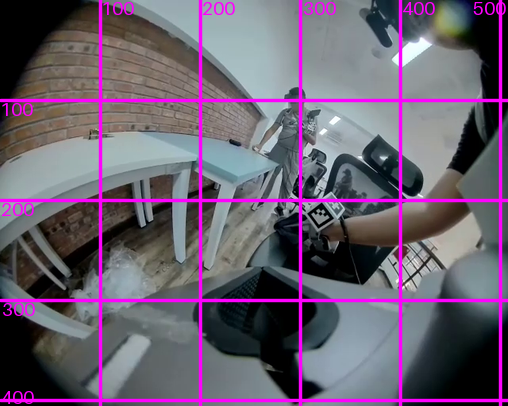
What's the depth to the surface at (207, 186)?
1657mm.
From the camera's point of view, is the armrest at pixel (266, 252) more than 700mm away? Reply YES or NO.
NO.
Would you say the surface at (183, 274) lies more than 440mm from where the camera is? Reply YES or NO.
YES.
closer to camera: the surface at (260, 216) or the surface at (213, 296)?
The surface at (213, 296).
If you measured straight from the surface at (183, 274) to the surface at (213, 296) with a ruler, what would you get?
909mm.
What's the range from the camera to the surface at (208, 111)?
952mm.
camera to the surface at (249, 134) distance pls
2061mm.
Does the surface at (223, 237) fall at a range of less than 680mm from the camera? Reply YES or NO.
NO.
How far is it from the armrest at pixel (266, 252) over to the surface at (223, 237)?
904mm.
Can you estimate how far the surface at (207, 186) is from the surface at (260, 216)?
896mm.
